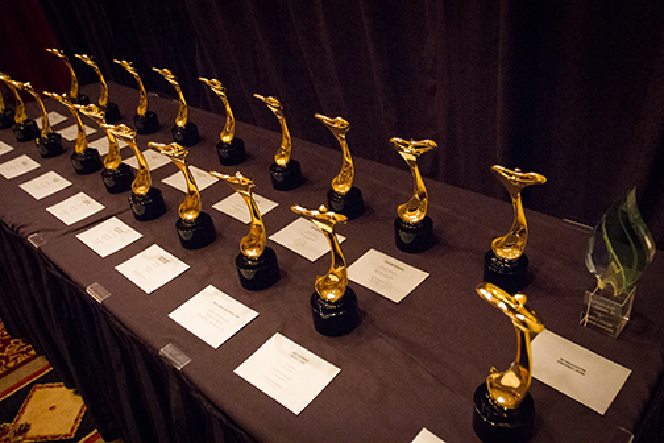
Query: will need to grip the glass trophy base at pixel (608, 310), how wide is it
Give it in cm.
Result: 9 cm
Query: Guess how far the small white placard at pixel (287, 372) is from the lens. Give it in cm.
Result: 133 cm
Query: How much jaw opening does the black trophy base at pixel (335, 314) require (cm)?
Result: 9 cm
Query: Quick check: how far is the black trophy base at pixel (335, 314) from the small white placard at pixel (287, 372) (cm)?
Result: 14 cm
